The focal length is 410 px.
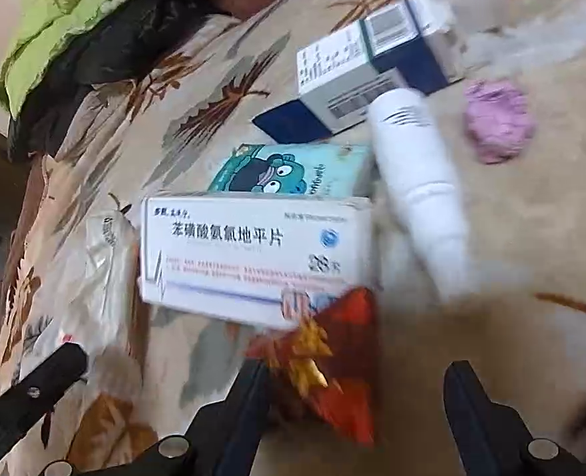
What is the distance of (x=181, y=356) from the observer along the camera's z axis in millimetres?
213

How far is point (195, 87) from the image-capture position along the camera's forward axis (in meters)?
0.413

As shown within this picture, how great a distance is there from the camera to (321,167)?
0.176m

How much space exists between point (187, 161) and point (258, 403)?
0.252 meters

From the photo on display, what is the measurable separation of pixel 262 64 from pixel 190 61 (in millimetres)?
200

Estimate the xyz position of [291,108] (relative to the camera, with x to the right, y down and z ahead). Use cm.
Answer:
(-0.2, -6.5, 20.0)

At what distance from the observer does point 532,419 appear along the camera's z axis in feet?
0.314

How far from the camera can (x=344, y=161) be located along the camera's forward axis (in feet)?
0.576

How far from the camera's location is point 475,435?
0.077m

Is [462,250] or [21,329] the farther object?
[21,329]

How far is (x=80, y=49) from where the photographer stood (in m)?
0.478

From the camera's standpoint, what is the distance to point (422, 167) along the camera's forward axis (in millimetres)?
141

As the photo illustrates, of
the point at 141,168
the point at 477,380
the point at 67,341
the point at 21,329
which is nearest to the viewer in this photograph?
the point at 477,380

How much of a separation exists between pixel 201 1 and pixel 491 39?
0.446 meters

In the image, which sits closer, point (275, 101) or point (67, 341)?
point (67, 341)

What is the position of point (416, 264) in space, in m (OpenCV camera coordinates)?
(0.046, 0.010, 0.149)

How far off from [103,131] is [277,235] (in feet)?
1.550

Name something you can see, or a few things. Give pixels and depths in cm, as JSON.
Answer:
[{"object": "teal box", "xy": [290, 172], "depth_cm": 18.0}, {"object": "white bottle", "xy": [422, 195], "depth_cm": 13.7}, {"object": "pink crumpled ball", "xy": [496, 121], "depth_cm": 13.7}, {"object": "blue-white box", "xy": [377, 62], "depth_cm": 17.3}, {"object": "white medicine box", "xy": [256, 256], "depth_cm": 15.6}, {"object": "red foil wrapper", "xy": [336, 369], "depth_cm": 10.7}]
